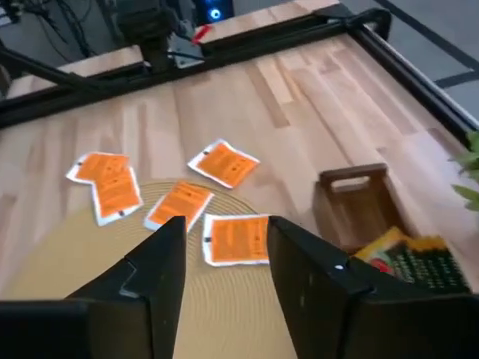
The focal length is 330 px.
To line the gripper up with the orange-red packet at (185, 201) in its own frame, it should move 0.033 meters left and 0.126 meters down.
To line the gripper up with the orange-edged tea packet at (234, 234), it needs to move 0.028 meters right.
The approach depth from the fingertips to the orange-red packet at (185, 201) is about 0.298 meters.
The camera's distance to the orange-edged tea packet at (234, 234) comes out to 0.385 meters.
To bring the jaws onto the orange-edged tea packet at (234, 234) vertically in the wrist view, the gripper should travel 0.143 meters down.
